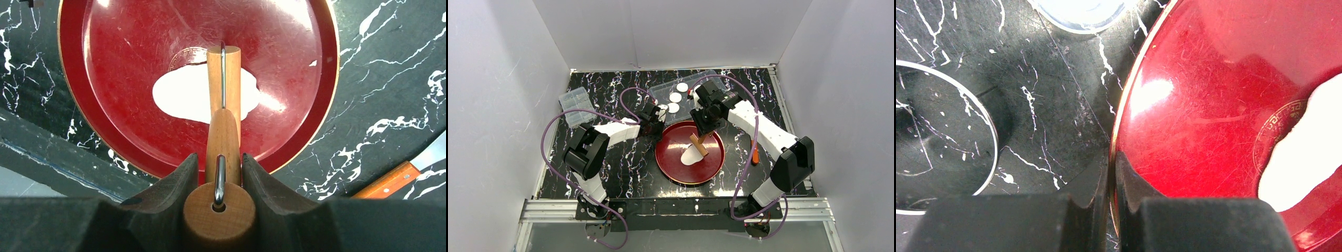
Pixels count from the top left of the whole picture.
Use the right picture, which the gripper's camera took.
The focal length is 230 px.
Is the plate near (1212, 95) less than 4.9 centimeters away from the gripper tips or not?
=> no
